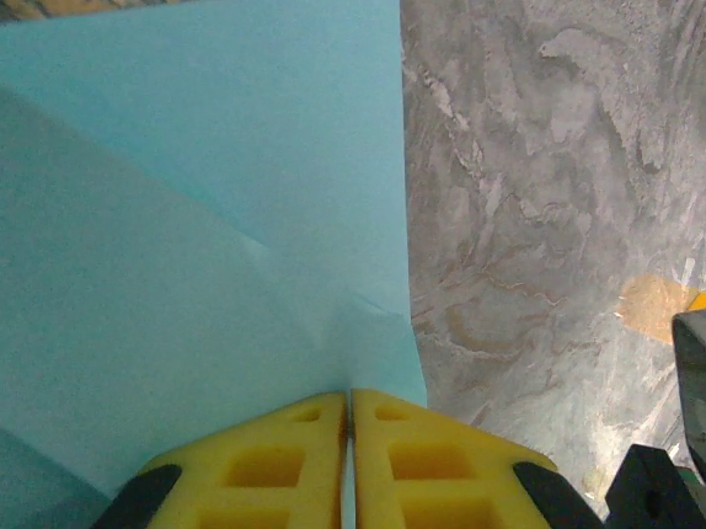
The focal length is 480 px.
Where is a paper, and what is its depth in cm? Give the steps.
Position in the image: (116, 326)
Opposite edges: (153, 8), (183, 441)
Apparent span = √((183 − 153)² + (441 − 8)²) = 434 px
Physical span ≈ 5.6 cm
Distance from the camera = focal length × physical span / apparent span = 480 × 5.6 / 434 = 6.2 cm
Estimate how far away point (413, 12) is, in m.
0.07
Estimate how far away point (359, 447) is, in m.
0.07
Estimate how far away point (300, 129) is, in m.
0.07
